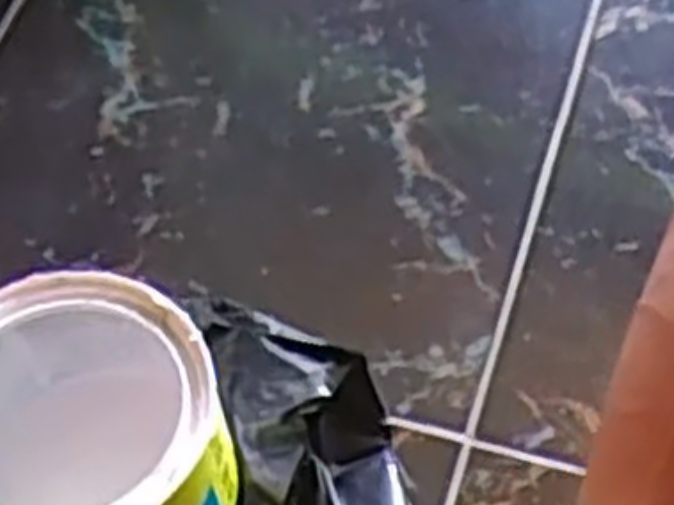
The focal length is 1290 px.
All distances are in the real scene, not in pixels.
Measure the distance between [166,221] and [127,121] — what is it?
0.221ft

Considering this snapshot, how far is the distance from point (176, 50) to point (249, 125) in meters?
0.060

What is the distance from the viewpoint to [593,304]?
61.0 centimetres

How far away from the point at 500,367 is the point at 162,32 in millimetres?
263

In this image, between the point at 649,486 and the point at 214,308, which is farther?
the point at 214,308

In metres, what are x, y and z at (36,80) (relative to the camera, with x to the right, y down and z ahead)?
(-0.155, -0.089, 0.696)

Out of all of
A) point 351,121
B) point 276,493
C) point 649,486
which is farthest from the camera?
point 351,121

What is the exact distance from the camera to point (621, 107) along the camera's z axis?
2.190 ft

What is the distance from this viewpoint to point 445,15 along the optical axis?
711mm

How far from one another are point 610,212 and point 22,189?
11.46 inches

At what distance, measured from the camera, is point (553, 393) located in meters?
0.583

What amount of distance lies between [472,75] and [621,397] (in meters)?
0.325

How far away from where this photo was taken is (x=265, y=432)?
523 millimetres

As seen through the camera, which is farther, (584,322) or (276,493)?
(584,322)

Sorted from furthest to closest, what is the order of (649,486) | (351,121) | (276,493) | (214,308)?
(351,121) > (214,308) > (276,493) > (649,486)

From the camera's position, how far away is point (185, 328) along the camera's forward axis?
469 millimetres

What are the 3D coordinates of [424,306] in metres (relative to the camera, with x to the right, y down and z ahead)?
(0.042, 0.026, 0.613)

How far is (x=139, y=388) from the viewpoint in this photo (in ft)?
1.864

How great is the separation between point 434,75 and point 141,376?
234mm

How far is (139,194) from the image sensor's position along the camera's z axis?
66.1cm

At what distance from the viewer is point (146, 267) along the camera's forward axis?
62.8 centimetres

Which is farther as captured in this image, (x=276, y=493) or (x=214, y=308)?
(x=214, y=308)

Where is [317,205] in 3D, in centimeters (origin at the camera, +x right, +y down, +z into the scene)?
(-0.9, -2.3, 64.6)
